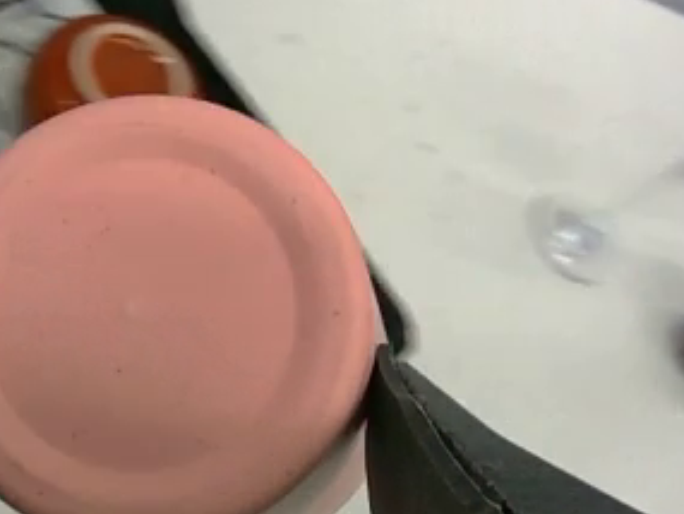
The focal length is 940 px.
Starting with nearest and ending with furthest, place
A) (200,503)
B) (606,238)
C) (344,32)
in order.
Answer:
(200,503) < (344,32) < (606,238)

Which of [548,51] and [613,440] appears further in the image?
[548,51]

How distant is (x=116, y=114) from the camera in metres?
0.13

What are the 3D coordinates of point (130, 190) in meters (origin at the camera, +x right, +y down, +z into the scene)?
(-0.030, -0.009, 0.129)

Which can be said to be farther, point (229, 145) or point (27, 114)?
point (27, 114)

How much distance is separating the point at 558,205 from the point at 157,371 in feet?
1.77

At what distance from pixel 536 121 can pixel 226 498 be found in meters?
0.57

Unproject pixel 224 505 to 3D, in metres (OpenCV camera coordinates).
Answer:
(-0.015, 0.032, 0.118)

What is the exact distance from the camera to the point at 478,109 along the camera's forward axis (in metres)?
0.63

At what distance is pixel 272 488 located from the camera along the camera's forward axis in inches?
4.74

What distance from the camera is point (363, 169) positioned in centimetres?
55.5

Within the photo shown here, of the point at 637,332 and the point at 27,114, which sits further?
the point at 637,332

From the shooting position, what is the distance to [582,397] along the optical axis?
582mm

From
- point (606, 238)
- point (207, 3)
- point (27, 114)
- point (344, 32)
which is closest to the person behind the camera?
point (27, 114)

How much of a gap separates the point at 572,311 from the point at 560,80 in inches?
7.01

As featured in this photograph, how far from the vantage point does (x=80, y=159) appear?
0.13m

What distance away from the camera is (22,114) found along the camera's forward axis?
39.1 cm

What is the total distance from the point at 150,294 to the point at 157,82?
0.943ft

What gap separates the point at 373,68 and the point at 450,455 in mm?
506

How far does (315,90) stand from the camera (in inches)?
21.96

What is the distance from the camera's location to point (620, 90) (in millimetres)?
721

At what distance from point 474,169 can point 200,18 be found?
0.20 metres

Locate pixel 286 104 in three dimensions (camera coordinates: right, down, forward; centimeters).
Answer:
(-3.3, -8.8, 54.2)
